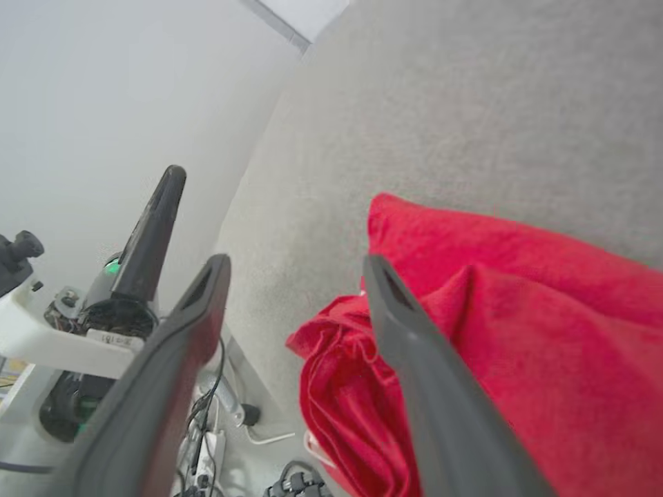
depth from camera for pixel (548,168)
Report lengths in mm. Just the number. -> 167
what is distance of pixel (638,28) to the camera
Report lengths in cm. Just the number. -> 15.8
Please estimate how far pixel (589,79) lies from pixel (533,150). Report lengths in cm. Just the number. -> 4.0
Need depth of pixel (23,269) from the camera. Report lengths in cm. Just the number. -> 18.9
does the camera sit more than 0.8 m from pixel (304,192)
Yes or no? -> No
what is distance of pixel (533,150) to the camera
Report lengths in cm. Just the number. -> 17.6
